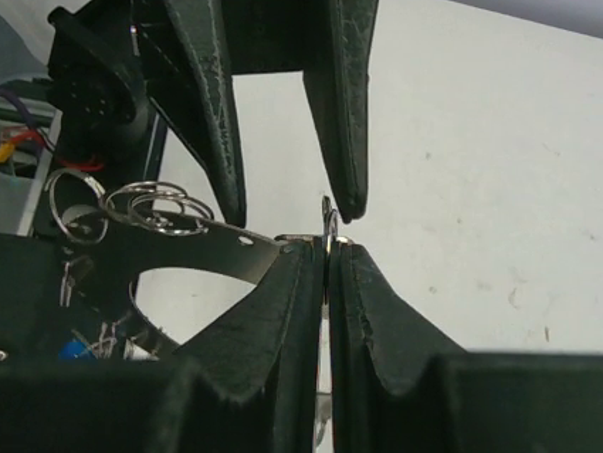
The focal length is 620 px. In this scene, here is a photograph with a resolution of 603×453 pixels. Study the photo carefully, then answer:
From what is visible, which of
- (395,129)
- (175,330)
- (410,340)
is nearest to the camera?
(410,340)

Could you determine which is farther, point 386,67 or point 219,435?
point 386,67

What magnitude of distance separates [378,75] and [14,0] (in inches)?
13.74

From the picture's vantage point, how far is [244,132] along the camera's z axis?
1.812ft

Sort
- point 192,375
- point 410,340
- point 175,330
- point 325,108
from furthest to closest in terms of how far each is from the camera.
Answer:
1. point 175,330
2. point 325,108
3. point 410,340
4. point 192,375

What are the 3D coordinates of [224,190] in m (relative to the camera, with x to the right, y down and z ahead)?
(-0.020, -0.010, 0.165)

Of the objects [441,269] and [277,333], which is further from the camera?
[441,269]

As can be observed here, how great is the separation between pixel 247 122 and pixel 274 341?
48.3 cm

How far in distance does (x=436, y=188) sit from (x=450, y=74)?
0.150 meters

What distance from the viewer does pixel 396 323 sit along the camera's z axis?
9.6cm

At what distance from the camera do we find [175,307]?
47.0 centimetres

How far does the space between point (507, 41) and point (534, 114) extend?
0.341 ft

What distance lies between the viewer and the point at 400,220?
0.551 metres

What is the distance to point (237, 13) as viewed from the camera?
0.206m

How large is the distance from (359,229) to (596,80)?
38.5 cm

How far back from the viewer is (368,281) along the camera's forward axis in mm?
118

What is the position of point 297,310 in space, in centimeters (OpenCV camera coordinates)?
(0.0, 1.4, 10.8)

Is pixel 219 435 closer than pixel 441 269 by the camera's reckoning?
Yes

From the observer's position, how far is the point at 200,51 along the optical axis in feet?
0.526

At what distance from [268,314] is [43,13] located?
0.358m

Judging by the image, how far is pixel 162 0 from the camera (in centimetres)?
17.7

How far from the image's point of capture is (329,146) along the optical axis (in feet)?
0.590

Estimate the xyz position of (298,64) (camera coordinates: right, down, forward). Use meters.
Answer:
(-0.001, -0.060, 0.226)
